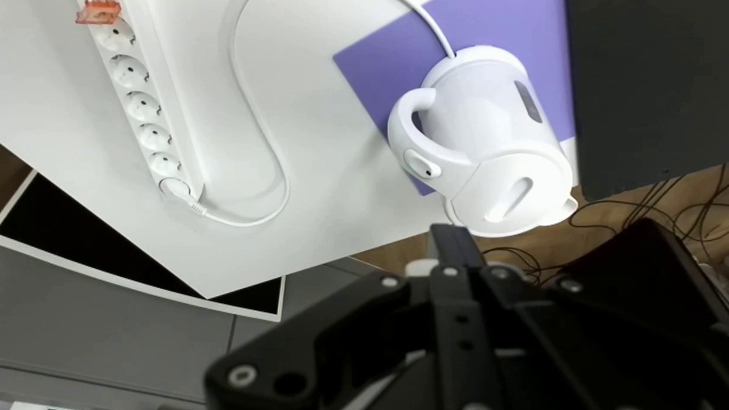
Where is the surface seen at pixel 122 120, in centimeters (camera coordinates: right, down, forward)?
(-30.2, -10.5, 55.4)

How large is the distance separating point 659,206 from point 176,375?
1.830m

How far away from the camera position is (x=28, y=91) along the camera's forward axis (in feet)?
1.710

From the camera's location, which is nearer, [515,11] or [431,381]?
[431,381]

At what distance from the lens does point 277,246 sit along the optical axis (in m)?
0.737

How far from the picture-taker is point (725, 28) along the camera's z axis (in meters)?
0.481

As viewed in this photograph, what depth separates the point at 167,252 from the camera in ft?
2.430

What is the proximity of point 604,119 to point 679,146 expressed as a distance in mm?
132

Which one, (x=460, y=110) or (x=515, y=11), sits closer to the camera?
(x=460, y=110)

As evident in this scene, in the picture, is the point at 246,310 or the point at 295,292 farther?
the point at 295,292

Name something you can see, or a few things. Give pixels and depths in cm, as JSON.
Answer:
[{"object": "oval switch", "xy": [422, 163], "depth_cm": 39.9}]

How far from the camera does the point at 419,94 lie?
470 mm

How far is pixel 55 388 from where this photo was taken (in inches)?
41.36

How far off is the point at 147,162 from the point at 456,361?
1.823 ft

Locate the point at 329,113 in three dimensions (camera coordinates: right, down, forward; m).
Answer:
(-0.045, -0.116, 0.552)

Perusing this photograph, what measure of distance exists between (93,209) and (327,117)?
15.43 inches

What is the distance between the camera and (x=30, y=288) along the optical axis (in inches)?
42.67

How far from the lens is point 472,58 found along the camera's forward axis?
1.578 feet
